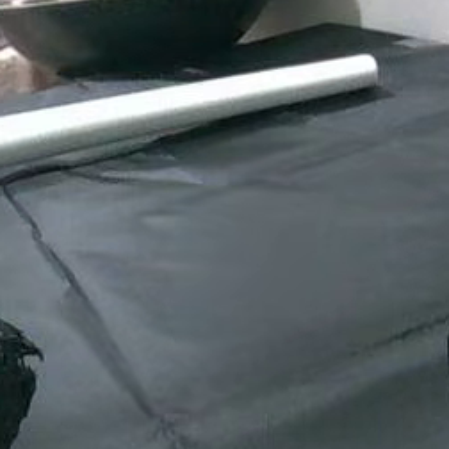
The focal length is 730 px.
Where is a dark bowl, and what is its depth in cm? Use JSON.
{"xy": [89, 32], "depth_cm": 81.6}
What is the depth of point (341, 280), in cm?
36.3
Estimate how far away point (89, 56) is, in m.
0.84
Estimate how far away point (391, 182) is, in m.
0.46
